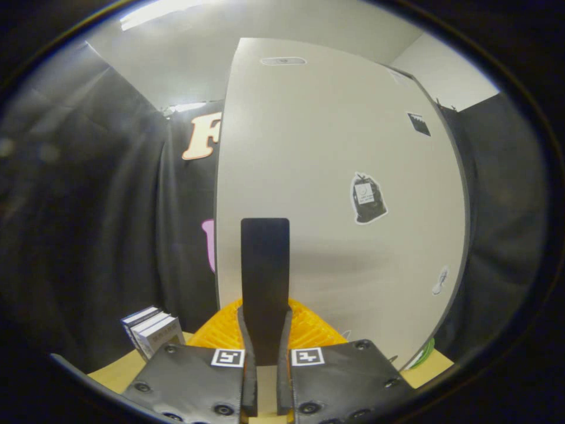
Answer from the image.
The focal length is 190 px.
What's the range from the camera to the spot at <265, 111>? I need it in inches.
7.0
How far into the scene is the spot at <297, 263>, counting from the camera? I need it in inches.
6.3
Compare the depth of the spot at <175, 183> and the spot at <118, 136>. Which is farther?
spot at <175, 183>
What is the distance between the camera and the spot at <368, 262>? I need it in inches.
6.5
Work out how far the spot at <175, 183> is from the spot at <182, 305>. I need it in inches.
25.5
